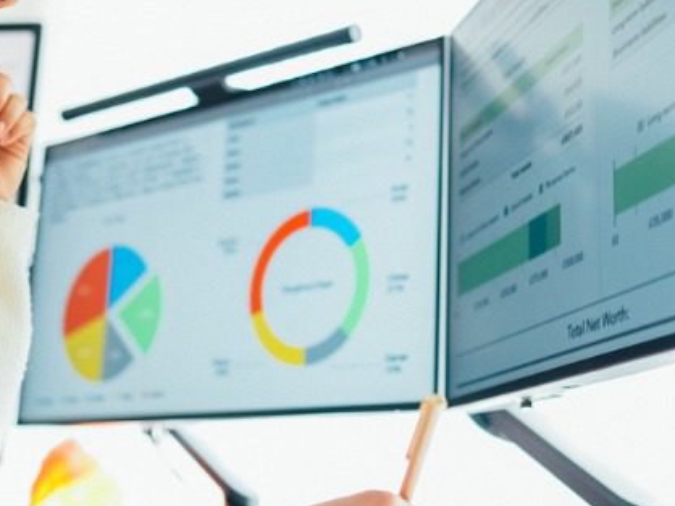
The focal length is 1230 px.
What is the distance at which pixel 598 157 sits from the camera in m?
0.88

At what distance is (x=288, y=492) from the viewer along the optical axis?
1710mm

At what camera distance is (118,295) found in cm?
150

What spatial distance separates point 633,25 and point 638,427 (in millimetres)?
602

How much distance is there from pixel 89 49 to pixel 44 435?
2.33ft

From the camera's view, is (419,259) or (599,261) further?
(419,259)

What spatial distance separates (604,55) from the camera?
2.90 ft

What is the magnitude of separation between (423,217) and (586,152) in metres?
0.35

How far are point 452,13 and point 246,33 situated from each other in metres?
0.46

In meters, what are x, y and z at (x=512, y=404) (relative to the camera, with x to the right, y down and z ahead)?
(0.15, 0.13, 1.07)

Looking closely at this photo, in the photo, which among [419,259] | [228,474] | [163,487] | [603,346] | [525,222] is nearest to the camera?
[603,346]

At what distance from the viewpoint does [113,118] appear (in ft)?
7.65

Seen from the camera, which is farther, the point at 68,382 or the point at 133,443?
the point at 133,443

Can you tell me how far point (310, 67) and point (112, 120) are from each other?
0.92 metres

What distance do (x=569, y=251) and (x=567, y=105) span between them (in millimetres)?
113

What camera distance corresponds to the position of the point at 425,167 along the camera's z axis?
4.08ft

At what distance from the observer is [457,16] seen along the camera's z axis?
166 centimetres

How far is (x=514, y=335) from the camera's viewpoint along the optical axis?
1.01 m

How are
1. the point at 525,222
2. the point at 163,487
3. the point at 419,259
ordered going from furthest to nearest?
1. the point at 163,487
2. the point at 419,259
3. the point at 525,222

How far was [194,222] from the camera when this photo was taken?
144cm

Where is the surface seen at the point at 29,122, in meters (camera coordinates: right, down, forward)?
(-0.32, -0.14, 1.28)

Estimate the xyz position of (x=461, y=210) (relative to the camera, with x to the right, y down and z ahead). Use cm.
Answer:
(12, -4, 117)

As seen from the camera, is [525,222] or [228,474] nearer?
[525,222]
